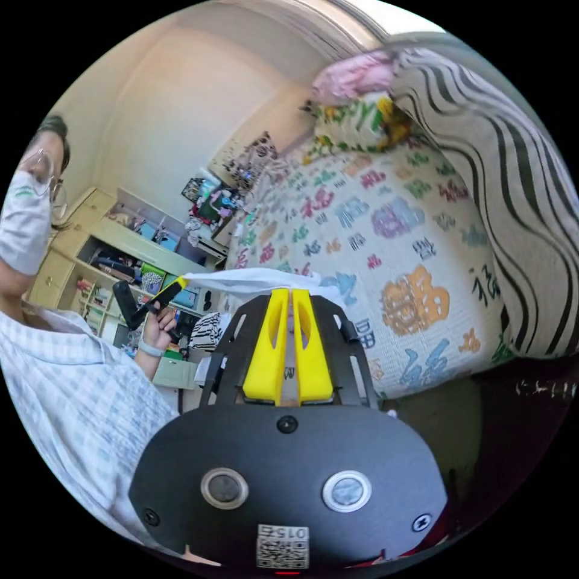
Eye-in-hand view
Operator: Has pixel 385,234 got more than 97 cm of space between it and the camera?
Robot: No
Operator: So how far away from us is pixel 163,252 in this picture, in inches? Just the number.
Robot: 81.9
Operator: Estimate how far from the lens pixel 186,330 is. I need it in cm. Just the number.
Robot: 220.2
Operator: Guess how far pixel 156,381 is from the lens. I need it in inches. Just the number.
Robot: 65.0
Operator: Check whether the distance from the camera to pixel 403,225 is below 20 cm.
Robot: No
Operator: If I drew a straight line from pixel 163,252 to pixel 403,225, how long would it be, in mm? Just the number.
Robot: 2835
